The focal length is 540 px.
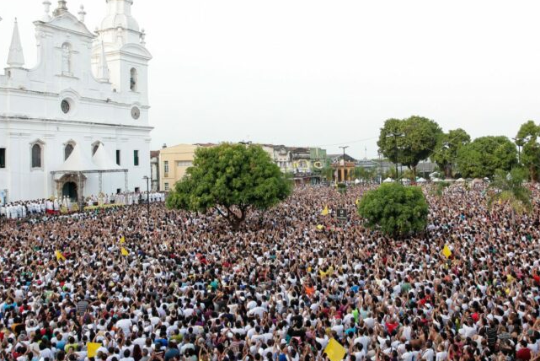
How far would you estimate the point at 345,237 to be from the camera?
880 inches

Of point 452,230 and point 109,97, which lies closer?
point 452,230

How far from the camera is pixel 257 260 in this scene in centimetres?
1779

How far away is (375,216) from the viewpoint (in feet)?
73.3

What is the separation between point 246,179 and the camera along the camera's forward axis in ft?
85.4

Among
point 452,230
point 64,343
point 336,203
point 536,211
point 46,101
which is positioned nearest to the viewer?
point 64,343

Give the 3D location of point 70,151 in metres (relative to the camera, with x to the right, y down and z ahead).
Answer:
(-16.03, -2.38, 44.59)

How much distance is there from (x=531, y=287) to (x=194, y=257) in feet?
35.4

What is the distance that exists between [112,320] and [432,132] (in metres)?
67.1

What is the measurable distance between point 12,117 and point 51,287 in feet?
92.8

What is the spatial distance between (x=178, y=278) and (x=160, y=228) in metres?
10.9

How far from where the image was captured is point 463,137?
76.5m

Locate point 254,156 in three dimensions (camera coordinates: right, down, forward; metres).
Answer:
(-0.74, -1.21, 27.10)

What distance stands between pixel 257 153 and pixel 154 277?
13.1m

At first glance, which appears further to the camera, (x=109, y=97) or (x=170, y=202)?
(x=109, y=97)

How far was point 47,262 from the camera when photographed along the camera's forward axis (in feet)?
59.9

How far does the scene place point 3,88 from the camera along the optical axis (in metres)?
39.0

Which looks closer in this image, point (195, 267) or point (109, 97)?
point (195, 267)

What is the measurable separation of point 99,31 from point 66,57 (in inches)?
285

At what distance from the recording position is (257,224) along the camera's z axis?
2836 cm

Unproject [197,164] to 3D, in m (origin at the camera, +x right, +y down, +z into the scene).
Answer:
(-3.55, -0.79, 27.00)

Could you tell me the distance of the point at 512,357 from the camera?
9125mm

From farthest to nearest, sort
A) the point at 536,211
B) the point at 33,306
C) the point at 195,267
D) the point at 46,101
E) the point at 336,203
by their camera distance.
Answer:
the point at 46,101, the point at 336,203, the point at 536,211, the point at 195,267, the point at 33,306
